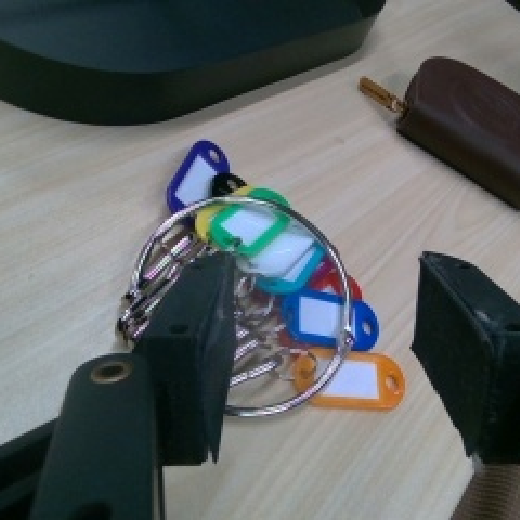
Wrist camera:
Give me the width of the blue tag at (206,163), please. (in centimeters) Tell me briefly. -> The blue tag at (206,163) has a width of 1.5 centimeters.
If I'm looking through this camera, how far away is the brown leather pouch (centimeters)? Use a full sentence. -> The image puts the brown leather pouch at a depth of 28.0 centimeters.
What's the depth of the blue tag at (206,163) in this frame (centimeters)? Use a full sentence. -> The distance between the lens and the blue tag at (206,163) is 21.0 centimeters.
